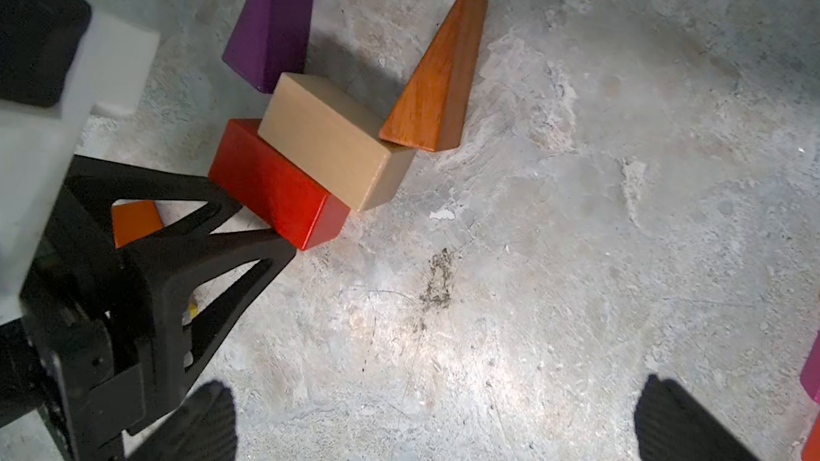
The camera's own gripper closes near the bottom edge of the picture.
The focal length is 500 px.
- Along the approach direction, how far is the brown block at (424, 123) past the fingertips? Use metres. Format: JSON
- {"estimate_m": 0.12}
